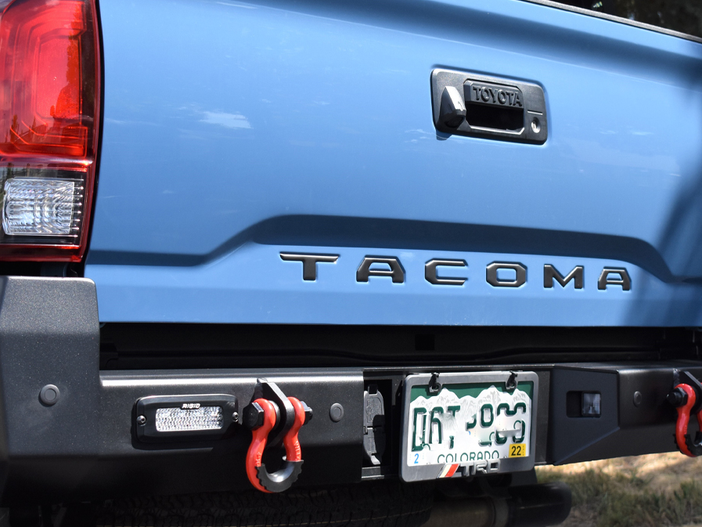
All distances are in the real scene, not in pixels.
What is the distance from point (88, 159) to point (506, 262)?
1.08m

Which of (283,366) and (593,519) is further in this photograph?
(593,519)

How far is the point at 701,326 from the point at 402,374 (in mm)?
1125

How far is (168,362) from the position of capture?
78.6 inches

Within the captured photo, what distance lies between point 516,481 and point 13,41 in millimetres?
1780

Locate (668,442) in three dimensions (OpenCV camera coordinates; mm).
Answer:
(805, 455, 2575)

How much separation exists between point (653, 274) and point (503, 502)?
753mm

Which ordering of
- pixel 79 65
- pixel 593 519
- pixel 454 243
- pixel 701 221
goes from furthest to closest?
1. pixel 593 519
2. pixel 701 221
3. pixel 454 243
4. pixel 79 65

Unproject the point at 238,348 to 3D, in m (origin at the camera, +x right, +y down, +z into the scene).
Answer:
(-0.24, 0.18, 2.11)

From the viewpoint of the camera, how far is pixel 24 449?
169 cm

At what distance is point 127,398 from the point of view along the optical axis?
1806 millimetres

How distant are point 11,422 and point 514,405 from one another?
1181 millimetres

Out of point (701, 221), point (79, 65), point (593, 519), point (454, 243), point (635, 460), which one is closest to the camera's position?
point (79, 65)

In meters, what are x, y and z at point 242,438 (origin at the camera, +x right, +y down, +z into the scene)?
(-0.21, 0.34, 1.93)

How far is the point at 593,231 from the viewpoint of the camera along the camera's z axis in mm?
2572

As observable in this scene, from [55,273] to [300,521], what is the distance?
0.86m

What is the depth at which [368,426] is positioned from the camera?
7.14 feet

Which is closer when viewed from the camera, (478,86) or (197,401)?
(197,401)

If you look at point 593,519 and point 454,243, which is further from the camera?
point 593,519

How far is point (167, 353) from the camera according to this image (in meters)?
2.00

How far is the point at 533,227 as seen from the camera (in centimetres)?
247

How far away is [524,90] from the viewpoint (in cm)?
245

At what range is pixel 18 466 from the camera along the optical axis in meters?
1.69
